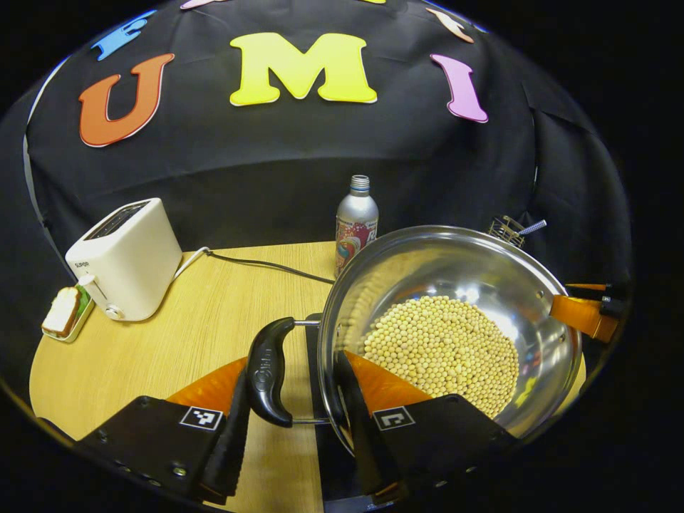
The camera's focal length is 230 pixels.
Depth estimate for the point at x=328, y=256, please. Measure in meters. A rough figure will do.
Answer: The point at x=328, y=256 sits about 0.42 m away.
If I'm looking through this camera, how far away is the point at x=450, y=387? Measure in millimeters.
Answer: About 146 mm.
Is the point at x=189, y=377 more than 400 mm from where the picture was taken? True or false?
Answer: False
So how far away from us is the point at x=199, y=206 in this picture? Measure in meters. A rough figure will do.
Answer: 0.46 m from the camera.
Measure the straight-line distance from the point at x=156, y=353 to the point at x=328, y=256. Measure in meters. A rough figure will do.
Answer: 0.35 m or so.
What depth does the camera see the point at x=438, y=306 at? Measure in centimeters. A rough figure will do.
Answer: The depth is 22 cm.
